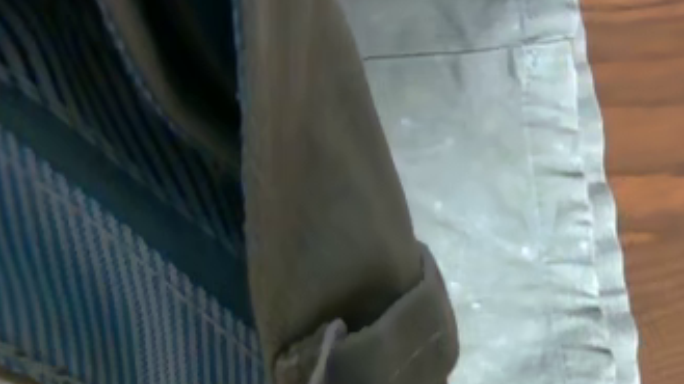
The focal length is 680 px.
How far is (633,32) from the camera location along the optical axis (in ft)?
0.762

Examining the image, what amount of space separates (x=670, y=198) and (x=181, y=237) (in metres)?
0.168

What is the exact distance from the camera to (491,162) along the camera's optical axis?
220 millimetres

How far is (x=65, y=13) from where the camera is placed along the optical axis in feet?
0.629

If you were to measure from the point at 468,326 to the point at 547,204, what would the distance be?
5.0cm

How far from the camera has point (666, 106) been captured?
0.234 meters

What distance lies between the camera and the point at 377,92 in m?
0.212

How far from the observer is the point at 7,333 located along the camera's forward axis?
0.622 feet

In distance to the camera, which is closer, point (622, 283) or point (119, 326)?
point (119, 326)

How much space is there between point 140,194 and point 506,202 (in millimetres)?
112

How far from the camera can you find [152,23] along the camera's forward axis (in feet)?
0.638

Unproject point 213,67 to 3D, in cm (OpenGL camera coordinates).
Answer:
(-3.5, 3.4, -20.0)

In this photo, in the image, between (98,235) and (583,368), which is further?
(583,368)

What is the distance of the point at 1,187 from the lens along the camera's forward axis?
0.190 metres

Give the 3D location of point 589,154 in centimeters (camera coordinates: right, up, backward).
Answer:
(8.6, 1.3, -22.7)

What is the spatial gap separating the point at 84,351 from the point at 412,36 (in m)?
0.133

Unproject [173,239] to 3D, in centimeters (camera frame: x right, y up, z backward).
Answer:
(-4.6, -1.4, -19.7)

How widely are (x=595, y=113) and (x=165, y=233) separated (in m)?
0.146

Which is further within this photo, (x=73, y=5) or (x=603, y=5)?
(x=603, y=5)

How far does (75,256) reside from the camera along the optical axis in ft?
0.633
